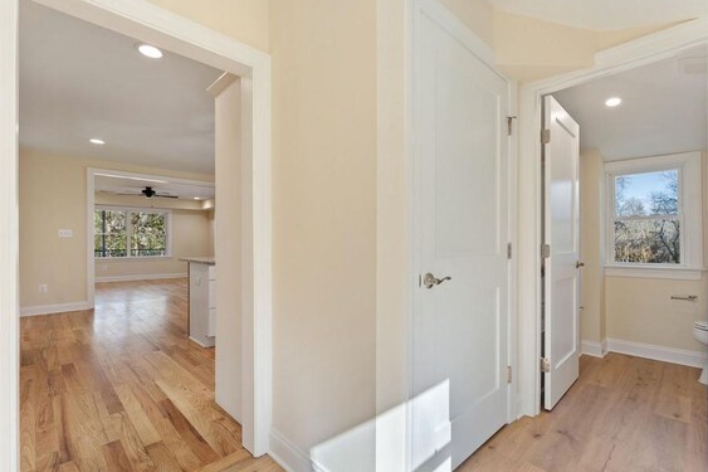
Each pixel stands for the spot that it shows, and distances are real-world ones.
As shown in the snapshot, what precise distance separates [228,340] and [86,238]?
5089mm

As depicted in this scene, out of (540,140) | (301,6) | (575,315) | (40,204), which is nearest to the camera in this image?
(301,6)

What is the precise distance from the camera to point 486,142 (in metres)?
1.84

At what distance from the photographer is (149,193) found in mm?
8977

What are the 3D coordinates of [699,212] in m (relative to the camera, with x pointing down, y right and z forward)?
(-0.23, 3.28, 3.12)

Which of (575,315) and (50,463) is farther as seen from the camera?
(575,315)

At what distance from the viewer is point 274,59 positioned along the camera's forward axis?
1.79m

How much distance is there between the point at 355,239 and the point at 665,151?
3.69 m

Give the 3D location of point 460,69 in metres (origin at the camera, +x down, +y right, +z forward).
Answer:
(-0.80, 0.52, 1.64)

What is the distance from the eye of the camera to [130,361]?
3242 millimetres

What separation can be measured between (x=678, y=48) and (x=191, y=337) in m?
4.51

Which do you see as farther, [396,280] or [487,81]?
[487,81]

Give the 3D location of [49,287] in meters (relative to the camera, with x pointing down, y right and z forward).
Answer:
(0.78, -4.59, 5.51)

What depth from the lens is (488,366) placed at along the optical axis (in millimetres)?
1868

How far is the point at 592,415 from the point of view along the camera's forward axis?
2121mm

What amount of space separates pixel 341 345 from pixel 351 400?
215 mm

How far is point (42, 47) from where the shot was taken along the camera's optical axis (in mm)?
2504

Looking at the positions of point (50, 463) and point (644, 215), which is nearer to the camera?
point (50, 463)

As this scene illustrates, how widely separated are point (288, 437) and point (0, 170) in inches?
59.9

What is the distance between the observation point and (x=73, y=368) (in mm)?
3106

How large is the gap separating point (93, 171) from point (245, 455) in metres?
5.94

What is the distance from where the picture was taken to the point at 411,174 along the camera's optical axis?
134cm

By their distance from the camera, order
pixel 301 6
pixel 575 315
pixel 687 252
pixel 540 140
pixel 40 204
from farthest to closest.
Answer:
pixel 40 204 > pixel 687 252 > pixel 575 315 > pixel 540 140 > pixel 301 6
